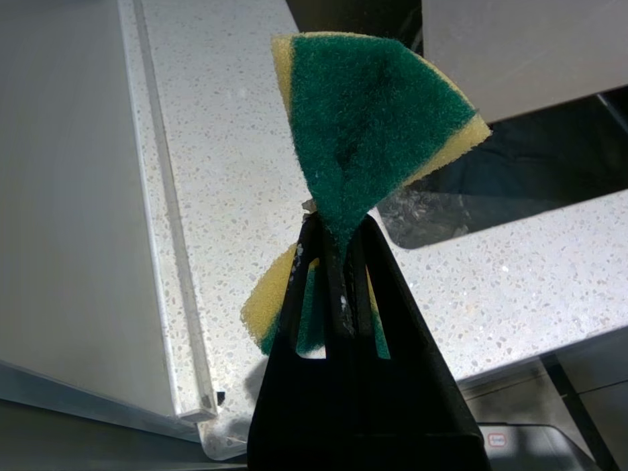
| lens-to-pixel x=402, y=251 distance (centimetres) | 33 |
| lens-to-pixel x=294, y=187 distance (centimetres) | 36 |
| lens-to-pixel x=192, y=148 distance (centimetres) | 39 |
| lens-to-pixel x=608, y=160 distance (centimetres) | 39 |
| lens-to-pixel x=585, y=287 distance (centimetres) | 32 |
